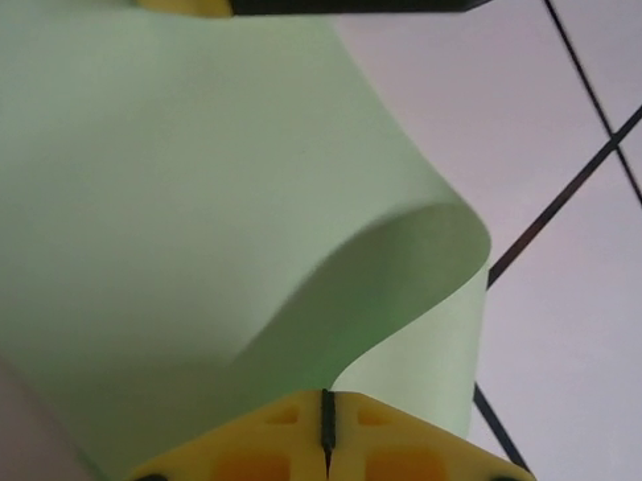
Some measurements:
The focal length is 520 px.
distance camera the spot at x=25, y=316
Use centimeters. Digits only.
9.0

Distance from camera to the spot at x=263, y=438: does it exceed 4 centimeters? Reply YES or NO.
YES

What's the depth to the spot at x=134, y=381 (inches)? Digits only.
3.9

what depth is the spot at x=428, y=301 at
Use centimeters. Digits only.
10.9

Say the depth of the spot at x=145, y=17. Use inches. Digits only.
4.0

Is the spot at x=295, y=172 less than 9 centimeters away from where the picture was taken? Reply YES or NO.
NO

